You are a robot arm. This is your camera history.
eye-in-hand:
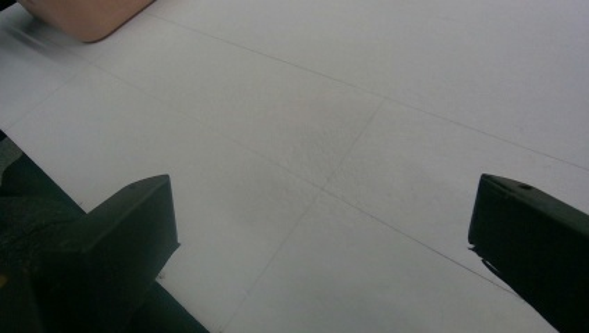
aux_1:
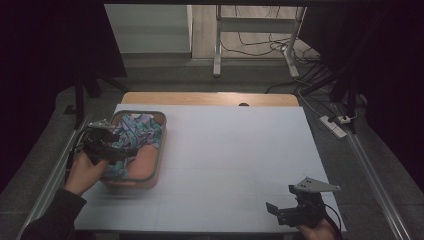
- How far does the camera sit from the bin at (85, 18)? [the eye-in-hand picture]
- The bin at (85, 18) sits about 32.7 centimetres away.
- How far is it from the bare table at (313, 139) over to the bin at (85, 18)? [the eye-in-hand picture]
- ~29.7 centimetres
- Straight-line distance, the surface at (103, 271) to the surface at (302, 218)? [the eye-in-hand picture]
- I'd say 14.8 centimetres.
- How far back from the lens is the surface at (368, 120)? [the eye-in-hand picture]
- The depth is 22.9 centimetres.
